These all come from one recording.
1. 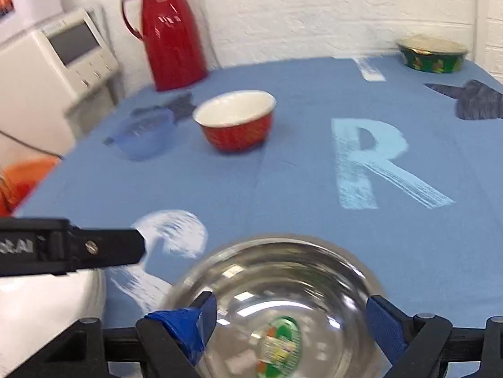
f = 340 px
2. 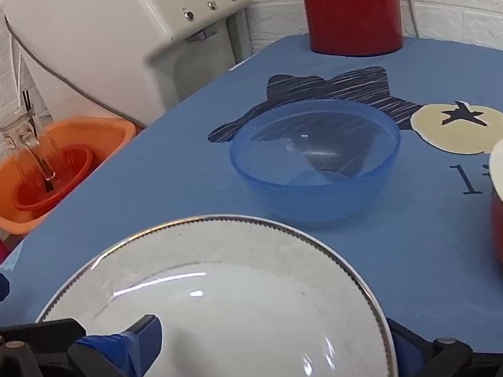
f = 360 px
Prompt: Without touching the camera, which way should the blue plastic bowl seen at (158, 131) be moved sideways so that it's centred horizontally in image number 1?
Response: right

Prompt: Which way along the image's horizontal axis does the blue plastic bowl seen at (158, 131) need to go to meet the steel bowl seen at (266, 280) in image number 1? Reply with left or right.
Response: right

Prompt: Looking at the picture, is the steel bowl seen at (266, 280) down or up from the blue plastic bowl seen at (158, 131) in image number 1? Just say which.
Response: down

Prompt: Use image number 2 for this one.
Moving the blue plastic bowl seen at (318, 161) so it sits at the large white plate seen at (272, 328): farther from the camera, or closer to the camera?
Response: closer

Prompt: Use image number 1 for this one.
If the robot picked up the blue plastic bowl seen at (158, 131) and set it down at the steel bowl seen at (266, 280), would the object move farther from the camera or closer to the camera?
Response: closer

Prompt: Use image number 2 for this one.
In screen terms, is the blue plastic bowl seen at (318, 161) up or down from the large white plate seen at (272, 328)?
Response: up

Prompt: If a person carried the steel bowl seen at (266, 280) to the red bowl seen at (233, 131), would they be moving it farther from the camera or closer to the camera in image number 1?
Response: farther

